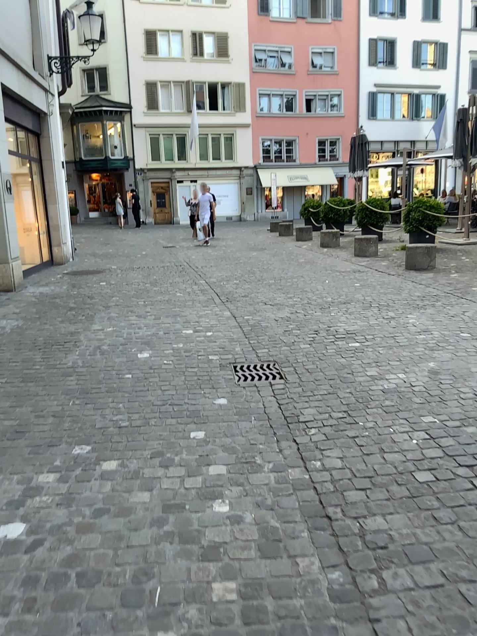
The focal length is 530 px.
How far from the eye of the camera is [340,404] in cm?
336

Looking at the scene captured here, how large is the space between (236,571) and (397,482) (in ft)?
3.05

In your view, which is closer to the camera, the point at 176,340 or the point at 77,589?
the point at 77,589

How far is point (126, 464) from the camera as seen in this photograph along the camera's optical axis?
8.78ft

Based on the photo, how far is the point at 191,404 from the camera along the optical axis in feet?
11.3

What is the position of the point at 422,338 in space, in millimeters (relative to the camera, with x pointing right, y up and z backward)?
(1655, -241, -4730)

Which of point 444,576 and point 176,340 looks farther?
point 176,340

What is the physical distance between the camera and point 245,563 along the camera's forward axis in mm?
1909

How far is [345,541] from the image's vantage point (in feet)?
6.65

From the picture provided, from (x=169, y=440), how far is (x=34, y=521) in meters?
0.89

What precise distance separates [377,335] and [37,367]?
9.75 ft

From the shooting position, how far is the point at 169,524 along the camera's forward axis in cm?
216

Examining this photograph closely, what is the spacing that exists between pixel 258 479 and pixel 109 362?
222 centimetres

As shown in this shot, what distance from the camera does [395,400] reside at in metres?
3.38

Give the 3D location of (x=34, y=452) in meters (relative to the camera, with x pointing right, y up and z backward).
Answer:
(-1.09, -0.76, -2.83)

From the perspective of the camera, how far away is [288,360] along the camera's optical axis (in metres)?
4.32

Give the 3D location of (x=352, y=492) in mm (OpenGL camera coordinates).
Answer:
(515, -809, -2361)

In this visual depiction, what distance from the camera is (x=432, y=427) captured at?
9.69 feet

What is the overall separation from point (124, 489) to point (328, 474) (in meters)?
0.96

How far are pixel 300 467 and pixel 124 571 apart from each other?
103 centimetres
